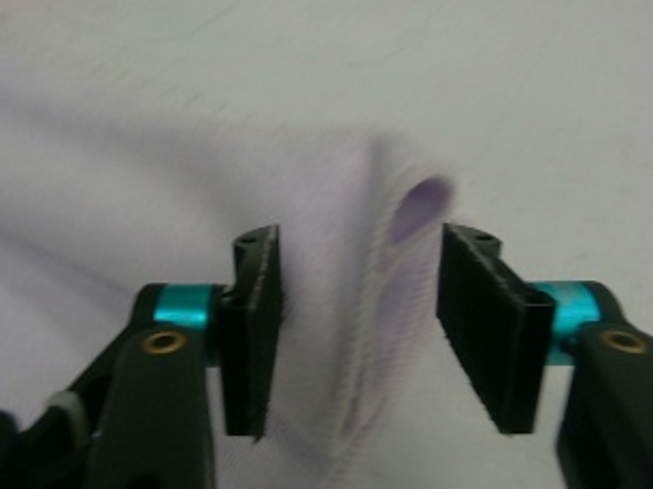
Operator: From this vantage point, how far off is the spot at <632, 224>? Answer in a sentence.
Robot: From where the picture was taken, the spot at <632, 224> is about 0.180m away.
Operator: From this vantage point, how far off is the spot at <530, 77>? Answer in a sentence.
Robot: From where the picture was taken, the spot at <530, 77> is about 0.246m away.
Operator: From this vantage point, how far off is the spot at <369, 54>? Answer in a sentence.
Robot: From where the picture was taken, the spot at <369, 54> is about 0.271m away.
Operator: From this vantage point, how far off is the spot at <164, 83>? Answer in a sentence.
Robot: From where the picture was taken, the spot at <164, 83> is about 0.266m away.
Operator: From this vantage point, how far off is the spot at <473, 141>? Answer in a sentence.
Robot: From where the picture was taken, the spot at <473, 141> is about 0.216m away.
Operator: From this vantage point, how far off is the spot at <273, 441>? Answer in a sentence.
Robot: From where the picture was taken, the spot at <273, 441> is about 0.136m away.
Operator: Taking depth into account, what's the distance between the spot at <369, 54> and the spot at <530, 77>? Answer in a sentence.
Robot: A string stretched from the spot at <369, 54> to the spot at <530, 77> would measure 0.090m.
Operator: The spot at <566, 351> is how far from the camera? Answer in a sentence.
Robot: Measured from the camera, the spot at <566, 351> is 0.075m away.
